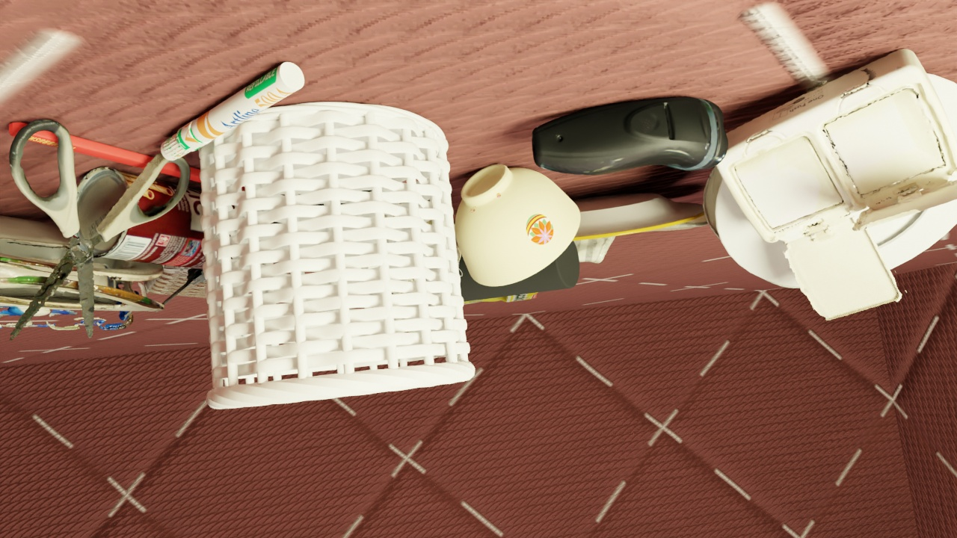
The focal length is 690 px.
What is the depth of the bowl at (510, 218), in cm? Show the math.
Opposite edges: (455, 225), (580, 225)
Real span across the line of sight ~ 11.3 cm
Apparent span = 580 - 455 = 125 px
Depth = focal length * real span / apparent span = 690 * 11.3 / 125 = 62.4 cm
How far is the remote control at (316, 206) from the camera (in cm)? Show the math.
Opposite edges: (277, 204), (368, 200)
Real span across the line of sight ~ 9.0 cm
Apparent span = sqrt((368 - 277)**2 + (204 - 200)**2) = 91 px
Depth = focal length * real span / apparent span = 690 * 9.0 / 91 = 68.2 cm
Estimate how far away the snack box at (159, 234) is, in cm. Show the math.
Opposite edges: (77, 212), (201, 212)
Real span across the line of sight ~ 10.2 cm
Apparent span = 201 - 77 = 124 px
Depth = focal length * real span / apparent span = 690 * 10.2 / 124 = 56.8 cm
